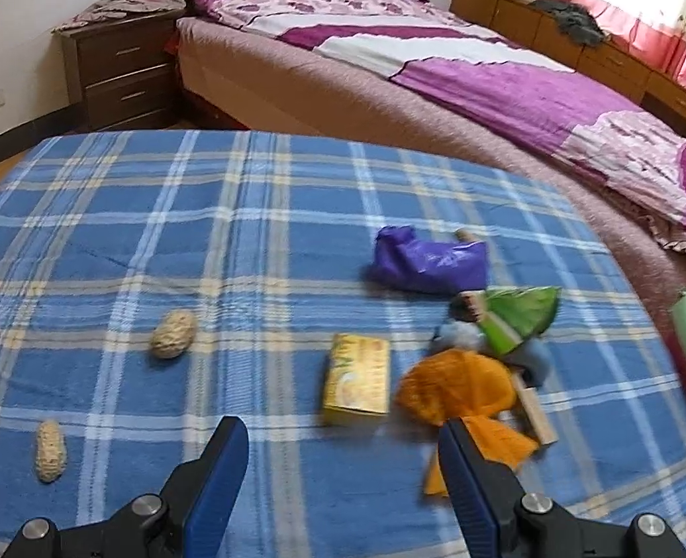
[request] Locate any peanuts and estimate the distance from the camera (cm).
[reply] 173,333, 17.8 centimeters
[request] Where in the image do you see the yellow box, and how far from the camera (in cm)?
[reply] 356,371, 17.7 centimeters
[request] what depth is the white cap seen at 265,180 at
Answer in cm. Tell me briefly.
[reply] I can't tell, because I don't see any white cap.
